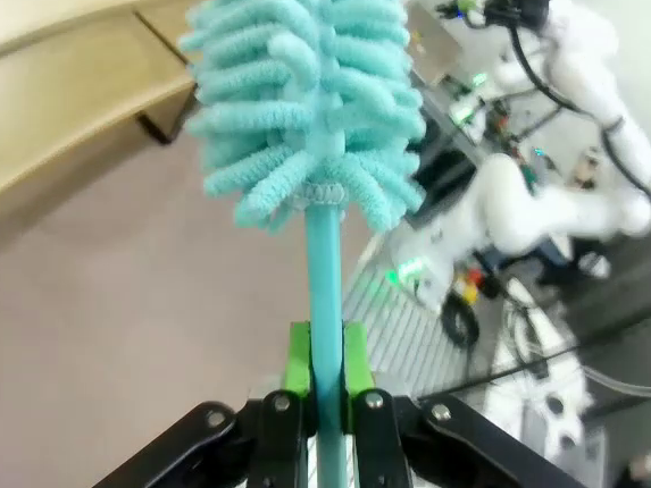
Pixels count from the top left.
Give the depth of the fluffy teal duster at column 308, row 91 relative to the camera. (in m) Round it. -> Around 0.10m.
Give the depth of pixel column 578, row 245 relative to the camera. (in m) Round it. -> Around 2.24m.
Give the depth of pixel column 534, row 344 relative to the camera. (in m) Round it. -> Around 1.19m.
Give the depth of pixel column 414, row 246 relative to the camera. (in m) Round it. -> Around 1.07m.
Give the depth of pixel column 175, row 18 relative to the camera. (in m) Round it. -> Around 0.57m.
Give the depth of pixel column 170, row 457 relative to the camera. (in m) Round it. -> Around 0.09m.
